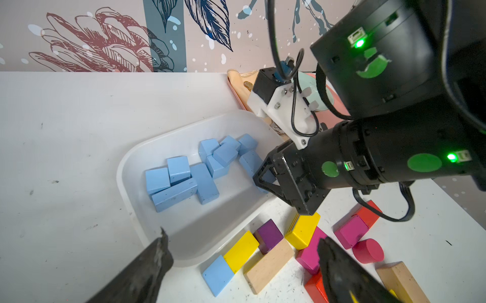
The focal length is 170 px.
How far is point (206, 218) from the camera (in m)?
0.257
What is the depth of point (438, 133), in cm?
9.9
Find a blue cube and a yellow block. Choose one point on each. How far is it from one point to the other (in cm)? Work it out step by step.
Blue cube: pixel (178, 164), depth ≈ 26.5 cm
Yellow block: pixel (240, 253), depth ≈ 23.2 cm
Gap across the image ≈ 14.7 cm
Depth gap = 26.5 - 23.2 = 3.3 cm
Total distance = √(gap across the image² + depth gap²) = √(14.7² + 3.3²) = 15.1 cm
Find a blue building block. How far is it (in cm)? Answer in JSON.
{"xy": [218, 275], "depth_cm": 20.9}
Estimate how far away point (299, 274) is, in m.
0.246
